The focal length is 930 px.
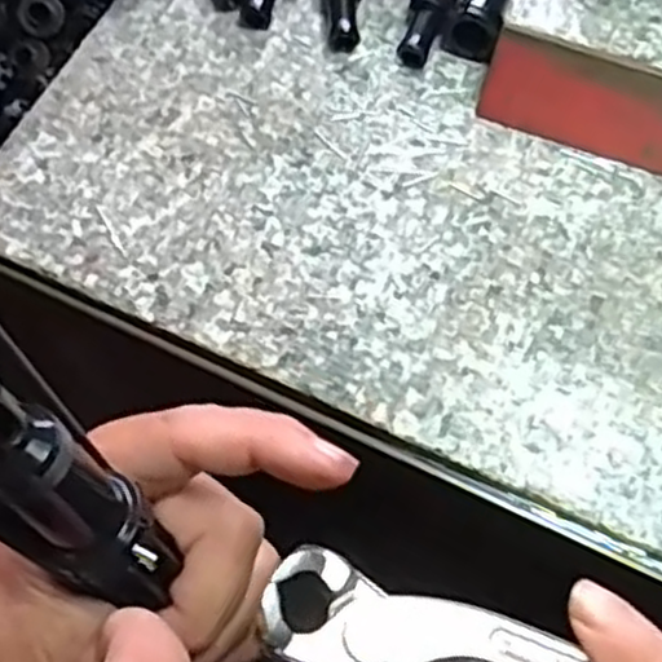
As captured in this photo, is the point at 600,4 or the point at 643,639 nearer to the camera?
the point at 643,639

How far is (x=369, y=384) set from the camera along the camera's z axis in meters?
0.326

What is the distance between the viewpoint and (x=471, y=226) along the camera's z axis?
1.149 ft

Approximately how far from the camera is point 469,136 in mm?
367

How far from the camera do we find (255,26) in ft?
1.280

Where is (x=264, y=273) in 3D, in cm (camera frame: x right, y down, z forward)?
(-2.4, -2.1, 34.5)

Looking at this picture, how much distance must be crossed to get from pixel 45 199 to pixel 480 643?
0.241 m

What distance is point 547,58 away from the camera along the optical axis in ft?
1.167

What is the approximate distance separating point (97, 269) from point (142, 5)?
12.7cm

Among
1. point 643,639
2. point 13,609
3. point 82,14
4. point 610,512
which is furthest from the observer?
point 82,14

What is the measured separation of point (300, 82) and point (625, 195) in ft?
0.453

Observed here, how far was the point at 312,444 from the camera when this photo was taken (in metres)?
0.223

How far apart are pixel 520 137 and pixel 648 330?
0.093 m

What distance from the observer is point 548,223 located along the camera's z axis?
350 millimetres

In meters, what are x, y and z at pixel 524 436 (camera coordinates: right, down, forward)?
(0.066, 0.036, 0.317)

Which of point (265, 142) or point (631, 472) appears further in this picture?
point (265, 142)

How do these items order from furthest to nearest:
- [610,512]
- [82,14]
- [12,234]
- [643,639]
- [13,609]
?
[82,14] > [12,234] > [610,512] > [13,609] > [643,639]

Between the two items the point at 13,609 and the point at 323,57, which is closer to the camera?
the point at 13,609

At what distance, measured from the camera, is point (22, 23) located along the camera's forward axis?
396 millimetres

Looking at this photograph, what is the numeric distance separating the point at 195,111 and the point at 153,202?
4.4 cm

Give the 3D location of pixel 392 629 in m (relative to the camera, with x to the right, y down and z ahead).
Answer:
(0.014, 0.066, 0.207)

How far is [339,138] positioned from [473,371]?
11.0cm

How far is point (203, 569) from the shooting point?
0.240 m
